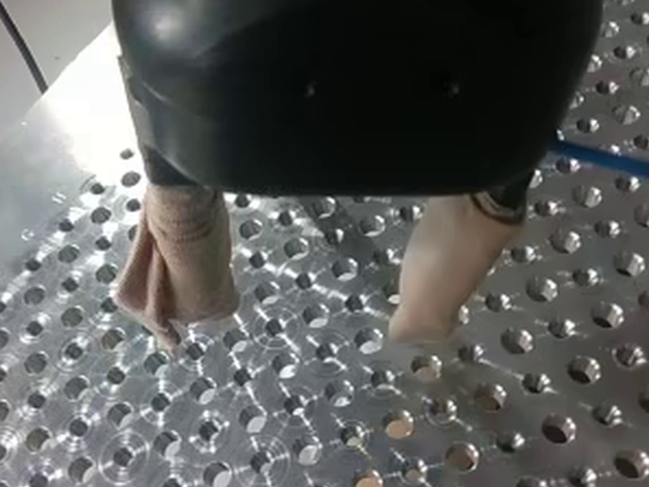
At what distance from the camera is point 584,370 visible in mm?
200

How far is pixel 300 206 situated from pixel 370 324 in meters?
0.055

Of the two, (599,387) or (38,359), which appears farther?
(38,359)

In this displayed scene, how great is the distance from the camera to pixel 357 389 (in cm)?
20.6

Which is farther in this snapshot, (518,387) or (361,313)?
(361,313)

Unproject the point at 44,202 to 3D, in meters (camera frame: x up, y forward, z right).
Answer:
(0.017, 0.266, -0.114)

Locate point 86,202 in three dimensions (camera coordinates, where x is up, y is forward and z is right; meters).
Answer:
(0.017, 0.263, -0.096)

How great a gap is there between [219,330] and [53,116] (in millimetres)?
141

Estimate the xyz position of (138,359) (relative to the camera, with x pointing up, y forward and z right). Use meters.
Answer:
(-0.039, 0.222, -0.063)

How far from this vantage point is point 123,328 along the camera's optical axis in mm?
229

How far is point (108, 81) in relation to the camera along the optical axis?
0.986ft

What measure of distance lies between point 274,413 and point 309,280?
0.048 meters

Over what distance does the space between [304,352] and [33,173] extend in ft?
0.483

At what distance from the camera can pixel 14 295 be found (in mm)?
243

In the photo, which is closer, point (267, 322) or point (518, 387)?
point (518, 387)

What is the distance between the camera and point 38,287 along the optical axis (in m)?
0.244

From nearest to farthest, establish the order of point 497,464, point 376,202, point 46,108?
point 497,464 → point 376,202 → point 46,108

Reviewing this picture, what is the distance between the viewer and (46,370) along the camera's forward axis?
0.224 m

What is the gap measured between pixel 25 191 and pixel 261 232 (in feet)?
0.352

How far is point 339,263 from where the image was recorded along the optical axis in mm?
231

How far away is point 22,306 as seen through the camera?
0.240m

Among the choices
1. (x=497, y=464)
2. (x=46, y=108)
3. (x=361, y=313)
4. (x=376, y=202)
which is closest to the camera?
(x=497, y=464)

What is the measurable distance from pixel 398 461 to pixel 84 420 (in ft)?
0.335
